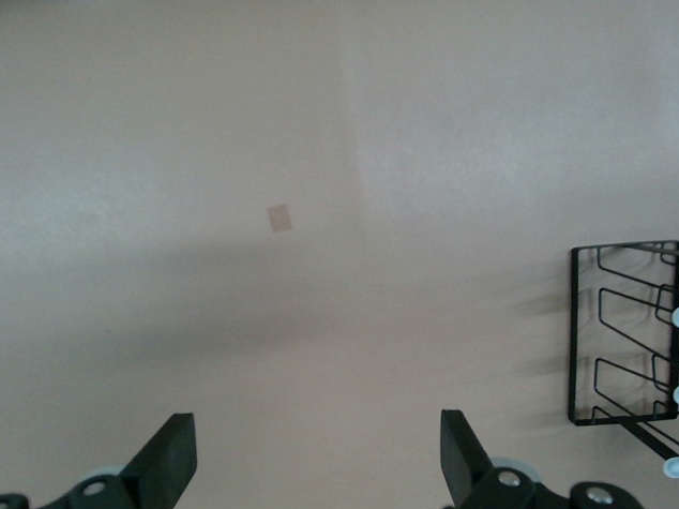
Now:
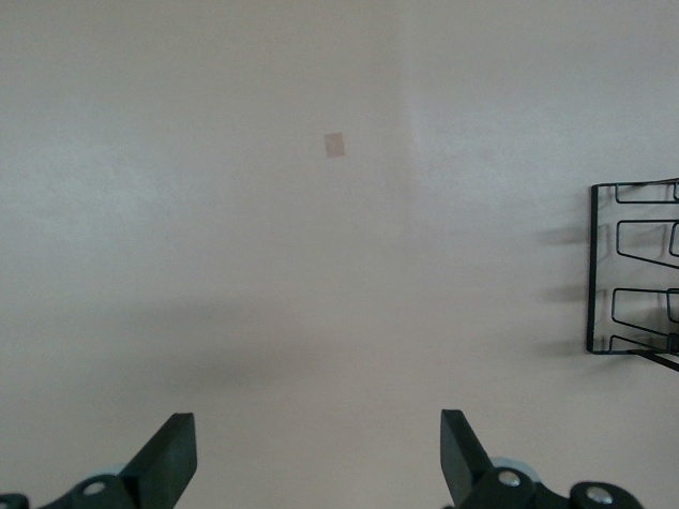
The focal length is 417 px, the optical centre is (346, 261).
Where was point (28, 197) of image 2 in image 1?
out of view
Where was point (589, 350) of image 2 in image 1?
[571, 420]
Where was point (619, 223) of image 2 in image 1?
[601, 290]
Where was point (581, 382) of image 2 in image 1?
[562, 454]
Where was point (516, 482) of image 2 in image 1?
on the gripper
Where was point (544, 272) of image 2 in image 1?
[520, 344]
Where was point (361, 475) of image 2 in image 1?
out of view
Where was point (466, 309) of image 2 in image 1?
[437, 386]
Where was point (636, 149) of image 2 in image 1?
[619, 207]
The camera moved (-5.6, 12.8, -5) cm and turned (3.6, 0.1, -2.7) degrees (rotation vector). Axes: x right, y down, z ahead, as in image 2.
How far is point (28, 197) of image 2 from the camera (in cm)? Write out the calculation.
In image 1: out of view, so can't triangulate
Depth by eye ≈ 54.1 cm
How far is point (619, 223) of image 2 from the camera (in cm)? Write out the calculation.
In image 1: (601, 290)
Lens distortion: small
Without the rotation = (601, 290) rotated by (-3.6, -0.1, 2.7) degrees = (600, 329)
Shift in y = 329 − 223 = 106 px
Pixels from centre = 329 − 261 = 68 px
Depth = (focal length × move down − pixels from centre × move ahead) / shift = (417 × 12.8 − 68 × (-5)) / 106 = (5337.6 − (-340)) / 106 = 5677.6 / 106 = 53.6 cm
